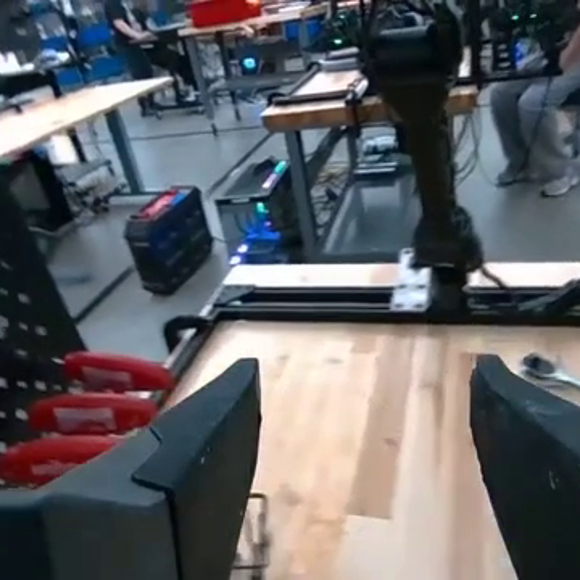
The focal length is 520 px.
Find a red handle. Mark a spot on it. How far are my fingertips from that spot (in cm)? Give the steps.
Where the fingertips would meet: pixel (369, 385), depth ≈ 11.0 cm
Red handle: pixel (118, 372), depth ≈ 33.0 cm
Ahead = object depth - fingertip depth = 33.0 - 11.0 = 22.0 cm
Right of the fingertips ≈ -13.8 cm
Down from the fingertips ≈ 3.1 cm
Straight-line distance = √(ahead² + right² + down²) = √(22.0² + (-13.8)² + 3.1²) = 26.2 cm
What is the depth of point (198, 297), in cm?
252.1
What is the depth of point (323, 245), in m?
2.450
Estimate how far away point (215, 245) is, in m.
2.952
